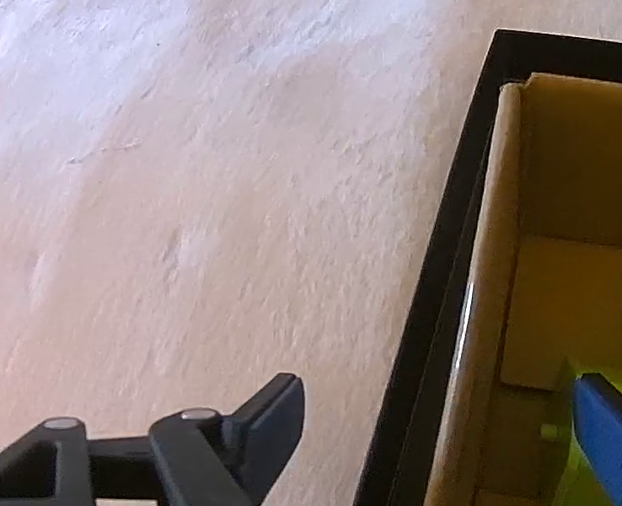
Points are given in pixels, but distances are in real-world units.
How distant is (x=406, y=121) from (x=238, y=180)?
100mm

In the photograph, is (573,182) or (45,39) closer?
(573,182)

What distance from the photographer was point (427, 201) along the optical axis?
30.5 cm

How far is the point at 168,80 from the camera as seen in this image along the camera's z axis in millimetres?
428

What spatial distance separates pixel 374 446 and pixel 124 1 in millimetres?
461

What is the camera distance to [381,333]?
0.911 feet

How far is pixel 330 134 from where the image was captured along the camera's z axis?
350mm

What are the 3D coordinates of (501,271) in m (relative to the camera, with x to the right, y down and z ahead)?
(0.064, 0.006, 0.204)

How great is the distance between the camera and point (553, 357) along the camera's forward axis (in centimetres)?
23.7

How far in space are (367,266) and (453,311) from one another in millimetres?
51

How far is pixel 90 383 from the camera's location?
1.035 feet

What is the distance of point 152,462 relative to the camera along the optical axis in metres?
0.094

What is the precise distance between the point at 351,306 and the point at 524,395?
9.1 centimetres

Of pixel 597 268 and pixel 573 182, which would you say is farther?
pixel 597 268

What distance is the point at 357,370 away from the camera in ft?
0.894

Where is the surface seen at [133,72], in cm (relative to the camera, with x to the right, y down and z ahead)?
(-13.8, -13.3, 44.9)

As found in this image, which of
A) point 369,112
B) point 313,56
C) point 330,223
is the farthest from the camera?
point 313,56

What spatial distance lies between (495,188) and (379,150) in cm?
16.0

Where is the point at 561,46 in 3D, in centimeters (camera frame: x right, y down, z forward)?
(12.7, -10.8, 29.4)

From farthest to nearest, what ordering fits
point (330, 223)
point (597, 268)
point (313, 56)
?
point (313, 56) → point (330, 223) → point (597, 268)

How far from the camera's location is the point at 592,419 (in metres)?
0.112

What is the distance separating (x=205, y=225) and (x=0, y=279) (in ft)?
0.512

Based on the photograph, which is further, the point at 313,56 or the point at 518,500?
the point at 313,56
